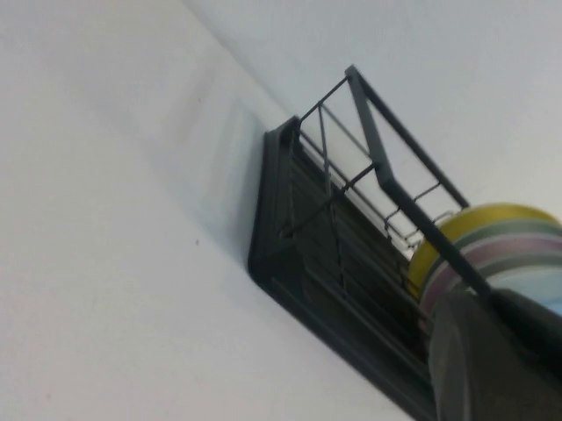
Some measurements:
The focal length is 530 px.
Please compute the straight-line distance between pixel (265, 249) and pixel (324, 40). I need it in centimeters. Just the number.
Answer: 46.1
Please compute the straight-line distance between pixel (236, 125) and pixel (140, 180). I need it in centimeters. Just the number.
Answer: 24.5
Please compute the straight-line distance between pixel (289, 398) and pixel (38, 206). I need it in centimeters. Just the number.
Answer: 19.5
